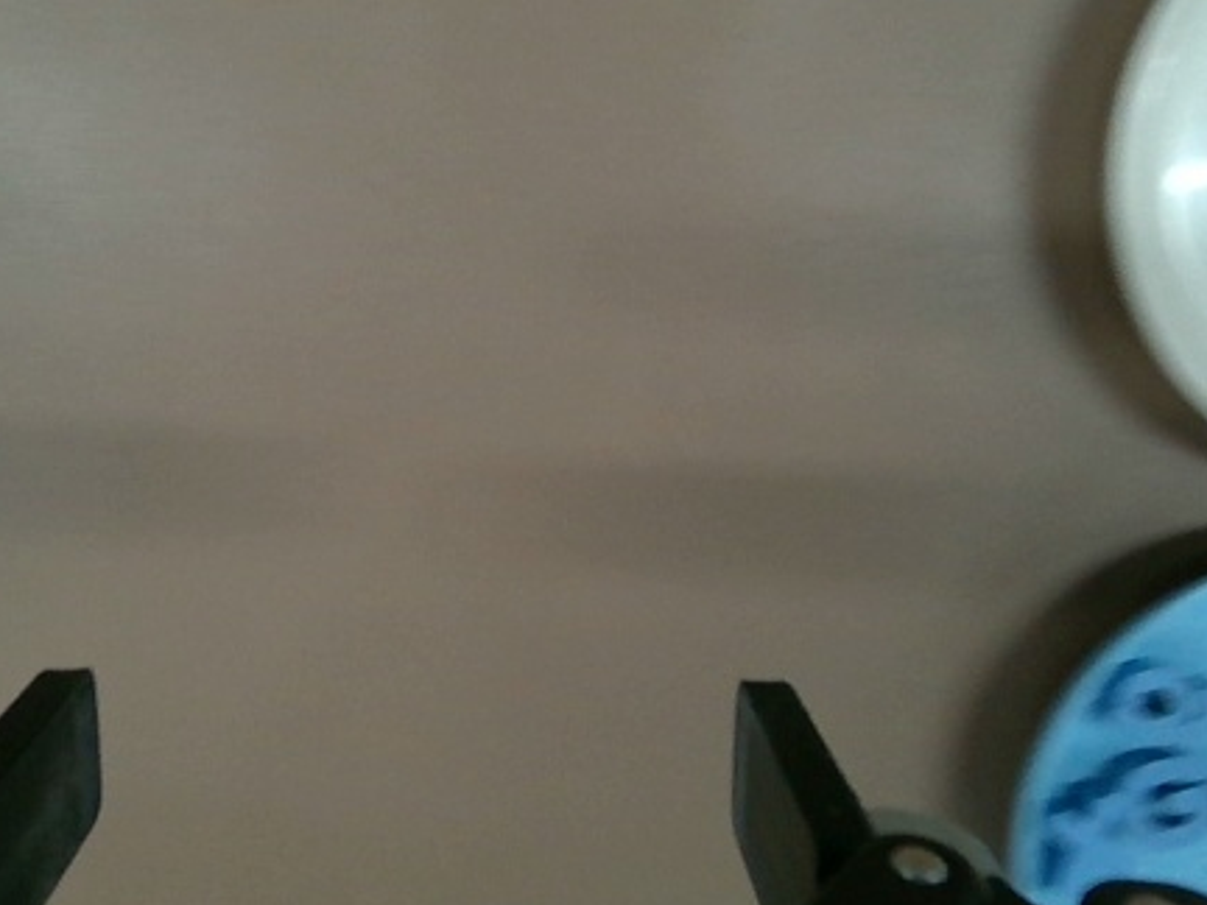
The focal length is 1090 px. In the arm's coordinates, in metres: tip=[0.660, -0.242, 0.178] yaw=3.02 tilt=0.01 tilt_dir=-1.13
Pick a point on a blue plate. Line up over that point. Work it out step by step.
Blue plate: pixel (1200, 763)
Spot straight below the gripper: (459, 471)
Gap right in the picture: about 0.236 m
Gap up in the picture: about -0.099 m
Picture right, in the arm's axes = (cos(yaw), sin(yaw)) = (cos(3.02), sin(3.02)) = (-0.993, 0.121)
Picture up, in the arm's axes = (-sin(yaw), cos(yaw)) = (-0.121, -0.993)
Move = gap right * picture right + gap up * picture up = 0.236 * (-0.993, 0.121) + (-0.099) * (-0.121, -0.993) = (-0.222, 0.127) m
Target = tip + move = (0.660, -0.242) + (-0.222, 0.127) = (0.438, -0.115) m
Length of the move = sqrt((-0.222)^2 + 0.127^2) = 0.256 m
Lined up before moving (within 0.02 m)? 0.256 >= 0.02, so no
